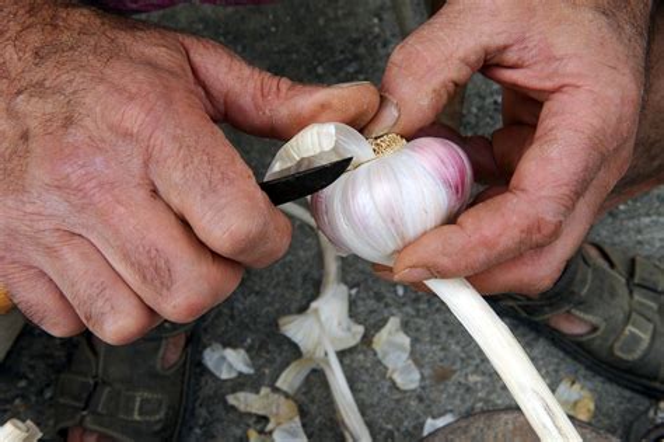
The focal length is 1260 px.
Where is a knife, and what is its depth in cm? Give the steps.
Position in the image: (304, 181)
Endpoints: (268, 195), (352, 160)
Span in the image = sqrt((352 - 268)^2 + (195 - 160)^2) = 91 px
Actual span: about 3.2 cm
Distance = focal length * actual span / span in the image = 1260 * 3.2 / 91 = 44.3 cm
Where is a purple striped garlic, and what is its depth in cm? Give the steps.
Position in the image: (380, 187)
Endpoints: (269, 170), (467, 199)
Span in the image = sqrt((467 - 269)^2 + (199 - 170)^2) = 200 px
Actual span: about 7.0 cm
Distance = focal length * actual span / span in the image = 1260 * 7.0 / 200 = 44.1 cm
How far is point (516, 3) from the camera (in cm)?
47.0
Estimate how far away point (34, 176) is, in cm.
44.4
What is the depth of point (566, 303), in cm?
63.2
